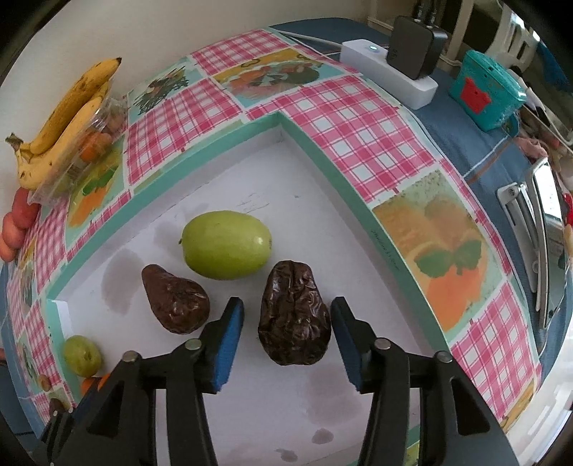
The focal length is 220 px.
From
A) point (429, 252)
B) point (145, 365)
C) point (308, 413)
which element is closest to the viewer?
point (145, 365)

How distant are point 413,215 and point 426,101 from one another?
14.7cm

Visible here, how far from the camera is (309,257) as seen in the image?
135 millimetres

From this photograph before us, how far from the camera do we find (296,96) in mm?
165

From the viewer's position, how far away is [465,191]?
0.14 metres

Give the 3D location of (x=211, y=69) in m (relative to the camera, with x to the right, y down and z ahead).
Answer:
(-0.099, -0.236, 0.210)

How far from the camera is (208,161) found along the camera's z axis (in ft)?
0.46

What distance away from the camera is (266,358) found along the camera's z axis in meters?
0.12

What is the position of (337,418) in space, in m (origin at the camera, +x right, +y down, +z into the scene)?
(0.034, 0.112, 0.108)

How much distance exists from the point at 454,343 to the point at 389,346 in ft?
0.33

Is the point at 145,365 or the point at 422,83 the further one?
the point at 422,83

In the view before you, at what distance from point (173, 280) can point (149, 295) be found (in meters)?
0.02

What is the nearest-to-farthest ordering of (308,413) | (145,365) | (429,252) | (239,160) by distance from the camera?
1. (145,365)
2. (308,413)
3. (429,252)
4. (239,160)

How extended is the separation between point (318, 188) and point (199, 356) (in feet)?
0.40

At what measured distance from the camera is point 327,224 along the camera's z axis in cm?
13.9

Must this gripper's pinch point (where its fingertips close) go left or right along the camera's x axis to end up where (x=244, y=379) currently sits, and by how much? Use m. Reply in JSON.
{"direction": "left", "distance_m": 0.027}

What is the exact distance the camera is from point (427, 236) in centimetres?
13.5

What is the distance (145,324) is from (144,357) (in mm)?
27

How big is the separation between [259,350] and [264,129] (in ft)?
0.48

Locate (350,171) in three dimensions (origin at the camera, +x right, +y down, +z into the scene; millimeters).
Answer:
(48, -55, 152)

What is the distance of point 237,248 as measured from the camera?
4.20 inches

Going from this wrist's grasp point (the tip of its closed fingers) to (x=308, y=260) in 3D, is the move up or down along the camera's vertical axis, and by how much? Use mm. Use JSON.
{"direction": "up", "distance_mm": 28}

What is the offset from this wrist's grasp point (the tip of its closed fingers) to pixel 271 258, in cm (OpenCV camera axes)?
(-1.0, -2.9, 0.7)

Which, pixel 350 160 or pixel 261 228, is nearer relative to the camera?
pixel 261 228

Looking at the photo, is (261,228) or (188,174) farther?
(188,174)

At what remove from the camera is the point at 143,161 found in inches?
6.56

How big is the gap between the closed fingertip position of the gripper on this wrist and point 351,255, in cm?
5.1
